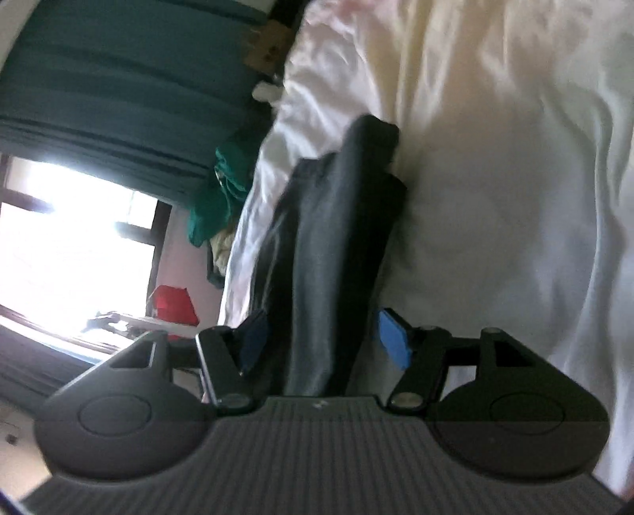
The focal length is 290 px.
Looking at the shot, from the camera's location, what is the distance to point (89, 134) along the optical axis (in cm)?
126.9

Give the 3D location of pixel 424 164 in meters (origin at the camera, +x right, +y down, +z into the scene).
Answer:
(0.070, -0.063, 0.193)

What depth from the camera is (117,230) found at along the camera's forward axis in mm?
1635

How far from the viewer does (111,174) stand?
1.37 meters

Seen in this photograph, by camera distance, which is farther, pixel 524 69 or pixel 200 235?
pixel 200 235

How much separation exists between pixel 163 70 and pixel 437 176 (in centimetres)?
194.8

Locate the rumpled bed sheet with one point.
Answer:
[495, 198]

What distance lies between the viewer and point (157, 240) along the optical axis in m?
1.75

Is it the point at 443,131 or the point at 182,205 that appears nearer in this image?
the point at 443,131

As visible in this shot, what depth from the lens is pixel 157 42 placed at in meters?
1.33

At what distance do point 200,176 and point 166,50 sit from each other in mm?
932

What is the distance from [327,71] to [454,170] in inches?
11.95

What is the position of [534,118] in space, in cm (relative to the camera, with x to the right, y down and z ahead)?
(11.9, -7.7, 12.3)

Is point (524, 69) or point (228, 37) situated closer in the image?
point (524, 69)

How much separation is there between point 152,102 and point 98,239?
3.233ft

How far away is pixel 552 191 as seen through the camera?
112 millimetres

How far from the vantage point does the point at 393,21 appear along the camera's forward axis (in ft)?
0.83

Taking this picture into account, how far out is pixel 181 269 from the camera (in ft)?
5.80
